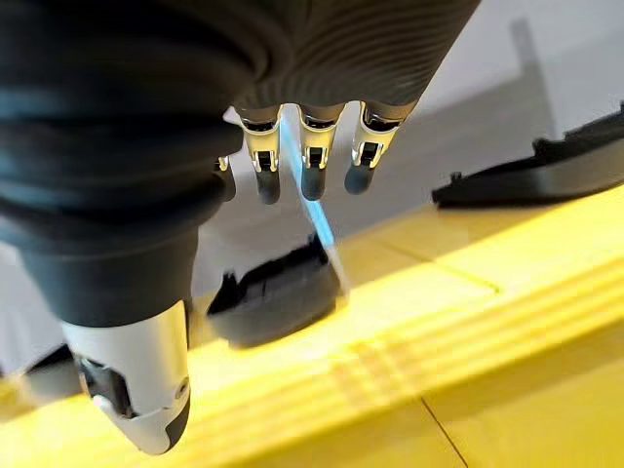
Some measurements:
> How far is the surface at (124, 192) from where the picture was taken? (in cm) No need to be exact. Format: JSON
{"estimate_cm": 5}
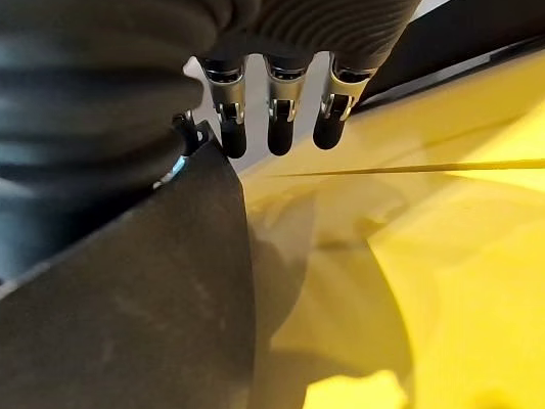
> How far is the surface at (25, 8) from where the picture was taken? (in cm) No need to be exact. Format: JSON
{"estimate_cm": 4}
